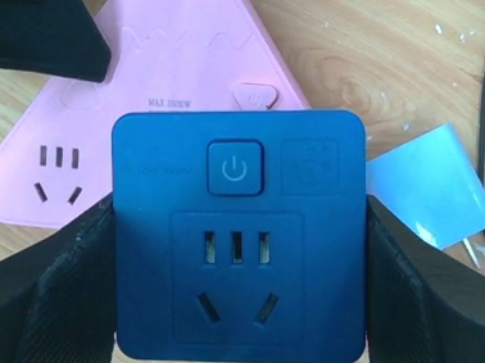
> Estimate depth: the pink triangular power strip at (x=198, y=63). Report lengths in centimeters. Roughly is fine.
20 centimeters
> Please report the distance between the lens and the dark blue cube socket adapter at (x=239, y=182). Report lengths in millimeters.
123 millimeters
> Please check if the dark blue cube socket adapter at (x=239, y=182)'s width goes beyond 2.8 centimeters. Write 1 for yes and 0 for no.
1
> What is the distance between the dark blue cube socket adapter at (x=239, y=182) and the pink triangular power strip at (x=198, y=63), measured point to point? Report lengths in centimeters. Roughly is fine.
9 centimeters
